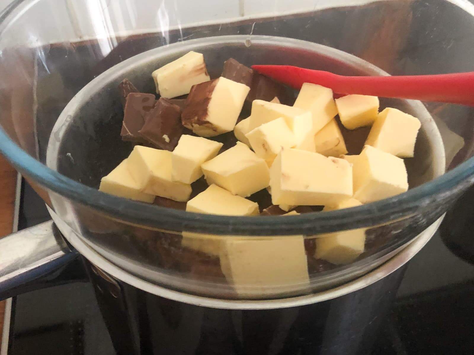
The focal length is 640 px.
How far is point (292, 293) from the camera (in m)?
0.238
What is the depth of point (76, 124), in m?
0.303
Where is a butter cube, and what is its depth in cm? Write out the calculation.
Pixel: (265, 265)
Edges: (221, 264), (307, 266)
Span in the image = sqrt((307 - 221)^2 + (266 - 264)^2) = 86 px
Actual span ≈ 3.0 cm
Depth = focal length * actual span / span in the image = 640 * 3.0 / 86 = 22.3 cm
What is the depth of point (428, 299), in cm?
32.7
